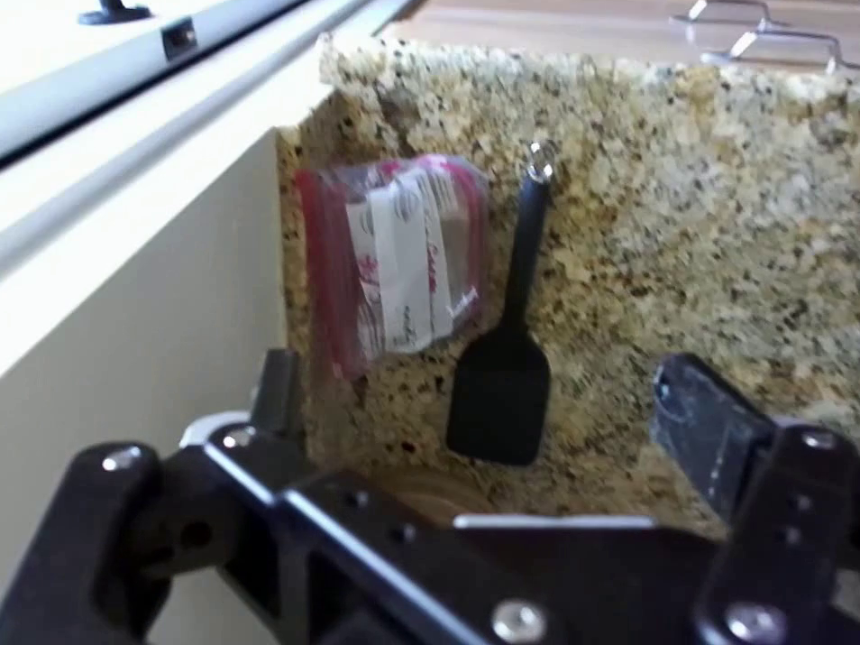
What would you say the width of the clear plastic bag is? 0.159 meters
